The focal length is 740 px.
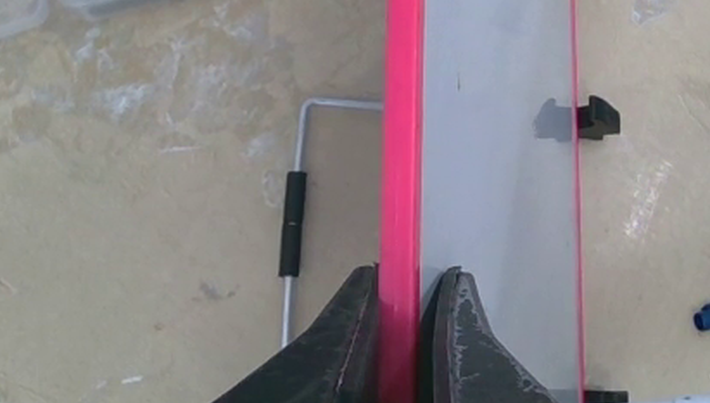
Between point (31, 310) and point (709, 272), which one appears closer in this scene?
point (31, 310)

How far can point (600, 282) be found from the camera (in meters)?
0.40

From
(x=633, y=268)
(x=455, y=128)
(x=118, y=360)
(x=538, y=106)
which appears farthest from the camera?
(x=633, y=268)

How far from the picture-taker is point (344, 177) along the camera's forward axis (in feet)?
1.29

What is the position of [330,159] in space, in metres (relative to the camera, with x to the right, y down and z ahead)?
(-0.011, -0.022, 0.394)

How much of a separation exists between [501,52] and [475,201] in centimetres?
5.5

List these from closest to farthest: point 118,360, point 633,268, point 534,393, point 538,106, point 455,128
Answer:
point 534,393
point 455,128
point 538,106
point 118,360
point 633,268

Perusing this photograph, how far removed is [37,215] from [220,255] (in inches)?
3.46

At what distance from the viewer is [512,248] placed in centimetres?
20.8

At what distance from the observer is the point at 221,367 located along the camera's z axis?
374 millimetres

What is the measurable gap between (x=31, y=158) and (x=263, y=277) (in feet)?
0.41

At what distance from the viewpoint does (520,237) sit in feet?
0.72

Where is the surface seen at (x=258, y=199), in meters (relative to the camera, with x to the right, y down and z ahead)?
(-0.047, -0.001, 0.388)

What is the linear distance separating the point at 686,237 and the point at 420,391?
0.34m

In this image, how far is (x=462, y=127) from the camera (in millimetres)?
161

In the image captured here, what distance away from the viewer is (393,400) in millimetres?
118

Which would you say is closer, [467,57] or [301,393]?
[301,393]

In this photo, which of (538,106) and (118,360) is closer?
(538,106)

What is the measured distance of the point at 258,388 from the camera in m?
0.09

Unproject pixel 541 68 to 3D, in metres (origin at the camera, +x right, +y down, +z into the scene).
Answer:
(0.069, -0.049, 0.266)

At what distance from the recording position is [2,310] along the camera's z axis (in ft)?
1.22

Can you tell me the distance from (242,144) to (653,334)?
0.24 m
